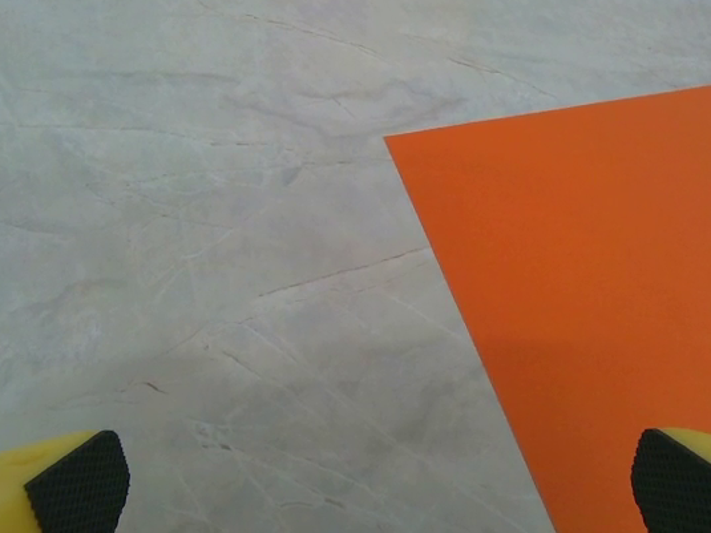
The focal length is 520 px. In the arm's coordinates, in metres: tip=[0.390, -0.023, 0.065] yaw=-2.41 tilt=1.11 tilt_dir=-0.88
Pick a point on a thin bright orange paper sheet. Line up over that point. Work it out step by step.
Thin bright orange paper sheet: at (618, 242)
Going straight down, the gripper lands at: (362, 516)
Offset right in the picture ≈ 0.091 m
Offset up in the picture ≈ 0.089 m
Picture right, in the arm's axes = (cos(yaw), sin(yaw)) = (cos(-2.41), sin(-2.41)) = (-0.744, -0.668)
Picture up, in the arm's axes = (-sin(yaw), cos(yaw)) = (0.668, -0.744)
Move = offset right * picture right + offset up * picture up = 0.091 * (-0.744, -0.668) + 0.089 * (0.668, -0.744) = (-0.008, -0.127) m
New position = tip + move = (0.390, -0.023) + (-0.008, -0.127) = (0.382, -0.150) m
Length of the move = sqrt((-0.008)^2 + (-0.127)^2) = 0.127 m
Already lined up (within 0.02 m)? 0.127 >= 0.02, so no
